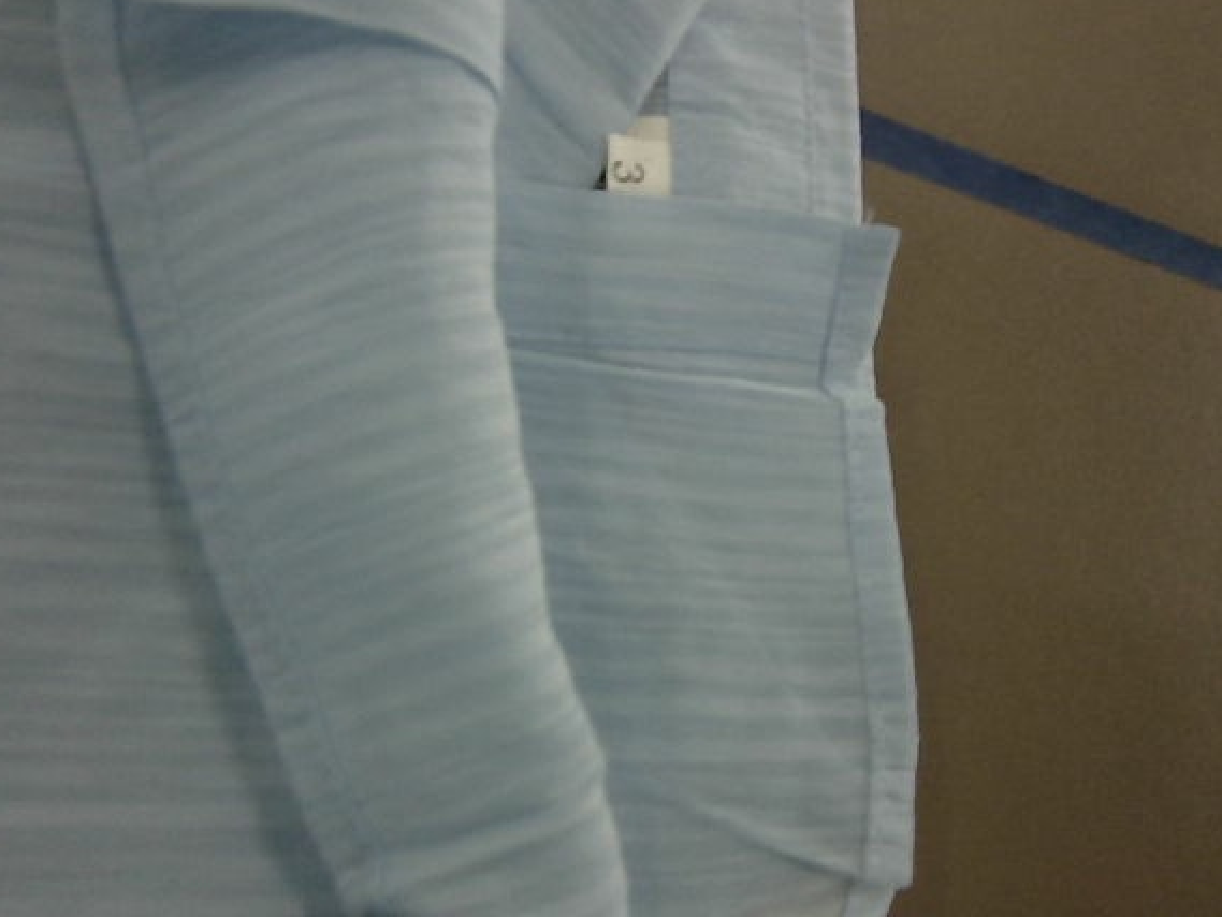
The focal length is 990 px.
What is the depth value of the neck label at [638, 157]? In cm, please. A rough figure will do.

The camera is 18 cm from the neck label at [638, 157].

